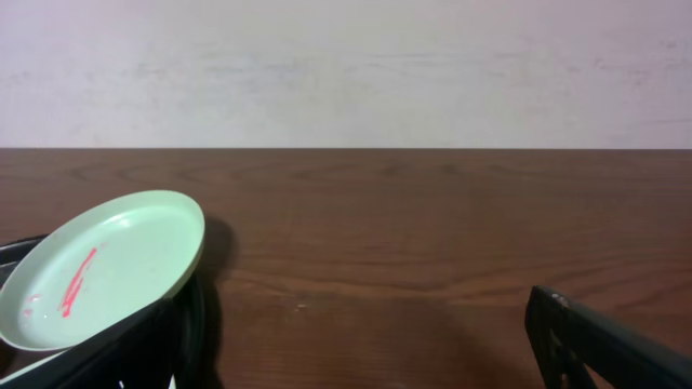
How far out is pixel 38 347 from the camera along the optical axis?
27.2cm

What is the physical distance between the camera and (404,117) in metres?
0.592

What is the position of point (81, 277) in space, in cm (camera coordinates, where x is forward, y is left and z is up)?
(34.2, 25.7, -8.3)

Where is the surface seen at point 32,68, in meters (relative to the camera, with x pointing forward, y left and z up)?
(0.603, 0.537, 0.216)

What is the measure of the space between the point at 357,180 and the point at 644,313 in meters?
0.351

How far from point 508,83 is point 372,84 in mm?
215

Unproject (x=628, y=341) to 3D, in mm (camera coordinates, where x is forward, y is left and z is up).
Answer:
(64, -52, -27)

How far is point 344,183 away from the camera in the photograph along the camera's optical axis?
0.521 metres

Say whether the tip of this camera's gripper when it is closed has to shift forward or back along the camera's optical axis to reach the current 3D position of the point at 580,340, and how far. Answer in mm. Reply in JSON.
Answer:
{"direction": "back", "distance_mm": 21}

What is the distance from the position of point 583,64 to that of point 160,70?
2.210 feet

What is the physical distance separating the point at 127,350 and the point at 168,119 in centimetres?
63.7

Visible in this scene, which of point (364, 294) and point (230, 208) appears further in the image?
point (230, 208)

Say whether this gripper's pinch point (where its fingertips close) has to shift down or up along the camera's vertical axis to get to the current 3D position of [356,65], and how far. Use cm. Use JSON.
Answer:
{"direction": "up", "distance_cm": 23.8}

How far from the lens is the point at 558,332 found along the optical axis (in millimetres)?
81

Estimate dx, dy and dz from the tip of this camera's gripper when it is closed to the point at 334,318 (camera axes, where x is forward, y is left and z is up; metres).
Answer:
(0.213, 0.007, -0.075)

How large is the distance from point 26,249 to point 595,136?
0.810 metres

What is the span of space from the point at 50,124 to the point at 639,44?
3.284 feet

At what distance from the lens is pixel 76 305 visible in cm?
31.6

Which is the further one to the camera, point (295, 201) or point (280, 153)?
point (280, 153)

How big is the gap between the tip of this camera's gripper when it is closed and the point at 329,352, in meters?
0.206

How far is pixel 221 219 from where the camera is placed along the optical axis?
0.447m

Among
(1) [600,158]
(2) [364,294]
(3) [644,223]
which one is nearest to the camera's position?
(2) [364,294]

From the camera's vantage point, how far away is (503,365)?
10.38 inches

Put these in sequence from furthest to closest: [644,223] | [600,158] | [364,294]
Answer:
[600,158]
[644,223]
[364,294]

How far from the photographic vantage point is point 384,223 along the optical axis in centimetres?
43.2

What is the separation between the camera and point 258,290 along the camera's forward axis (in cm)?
33.9

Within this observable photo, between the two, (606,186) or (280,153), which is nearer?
(606,186)
